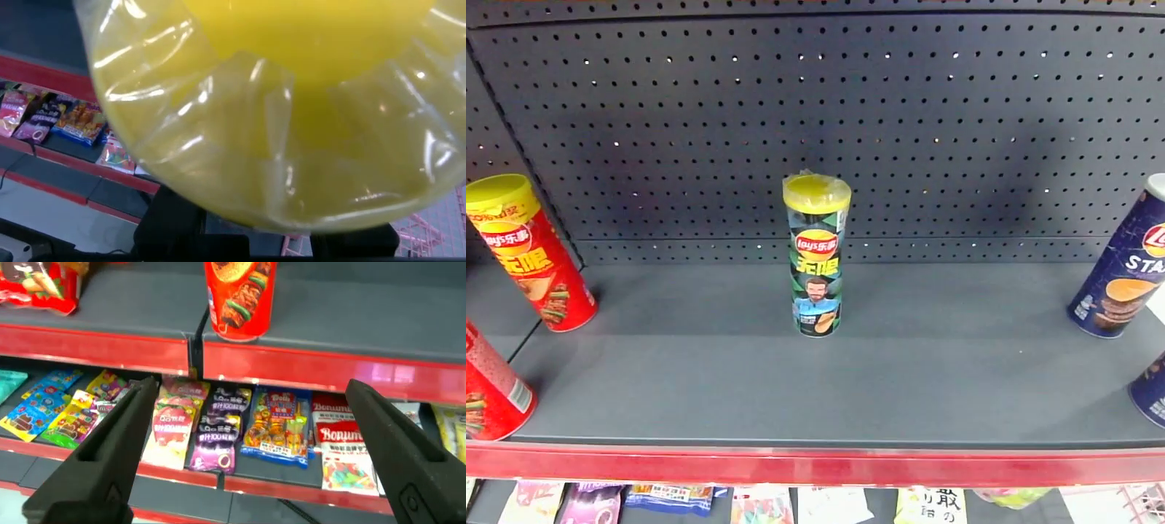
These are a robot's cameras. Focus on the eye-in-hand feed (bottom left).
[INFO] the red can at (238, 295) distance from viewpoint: 22.4 centimeters
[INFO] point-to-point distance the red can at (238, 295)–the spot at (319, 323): 10.4 centimeters
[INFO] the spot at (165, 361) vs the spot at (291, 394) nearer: the spot at (165, 361)
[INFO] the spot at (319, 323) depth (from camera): 27.4 centimeters
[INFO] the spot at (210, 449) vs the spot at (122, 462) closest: the spot at (122, 462)
